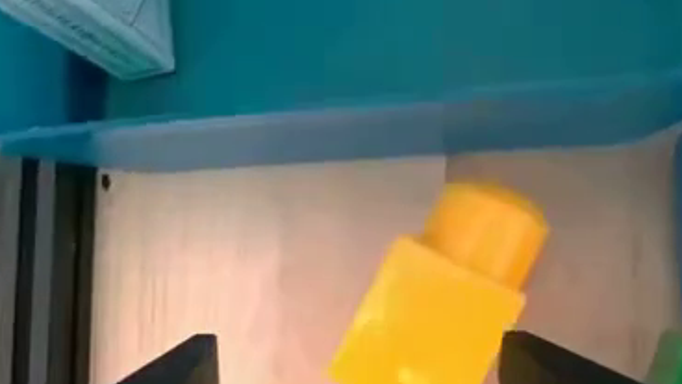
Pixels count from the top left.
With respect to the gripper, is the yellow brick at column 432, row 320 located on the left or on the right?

To center on the yellow brick at column 432, row 320, the arm must translate right.

